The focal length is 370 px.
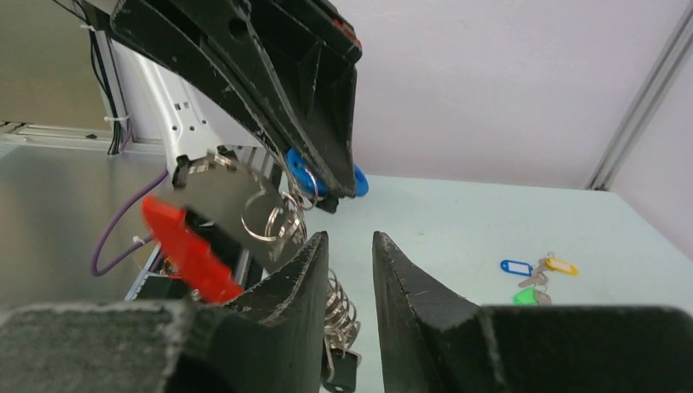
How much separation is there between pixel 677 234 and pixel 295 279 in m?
0.821

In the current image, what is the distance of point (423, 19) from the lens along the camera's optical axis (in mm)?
636

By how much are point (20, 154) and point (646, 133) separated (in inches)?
46.93

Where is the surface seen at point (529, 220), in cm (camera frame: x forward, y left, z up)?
(65.3, -33.0, -4.4)

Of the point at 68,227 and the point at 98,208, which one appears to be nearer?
the point at 68,227

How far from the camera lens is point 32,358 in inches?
1.25

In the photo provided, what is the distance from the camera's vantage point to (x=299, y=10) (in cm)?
17.1

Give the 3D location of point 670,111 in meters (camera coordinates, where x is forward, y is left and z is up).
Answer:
(0.671, -0.606, 0.159)

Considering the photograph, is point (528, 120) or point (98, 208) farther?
point (528, 120)

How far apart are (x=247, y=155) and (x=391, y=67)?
32.8 cm

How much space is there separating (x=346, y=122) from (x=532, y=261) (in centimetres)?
50.5

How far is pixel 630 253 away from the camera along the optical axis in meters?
0.606

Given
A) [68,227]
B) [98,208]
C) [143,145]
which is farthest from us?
[143,145]

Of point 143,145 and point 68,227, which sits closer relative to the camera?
point 68,227

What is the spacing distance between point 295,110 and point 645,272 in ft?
2.187

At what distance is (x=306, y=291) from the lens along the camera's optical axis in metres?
0.089

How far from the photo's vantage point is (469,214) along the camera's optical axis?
65.5 centimetres

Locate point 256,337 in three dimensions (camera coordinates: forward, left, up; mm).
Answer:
(41, 10, -16)

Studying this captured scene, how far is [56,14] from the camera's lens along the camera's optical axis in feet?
2.070

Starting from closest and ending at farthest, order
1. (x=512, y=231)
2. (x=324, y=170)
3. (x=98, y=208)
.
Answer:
(x=324, y=170) < (x=98, y=208) < (x=512, y=231)

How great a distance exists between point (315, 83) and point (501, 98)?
651 millimetres

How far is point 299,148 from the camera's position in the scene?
0.150 m

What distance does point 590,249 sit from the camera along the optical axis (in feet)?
1.981
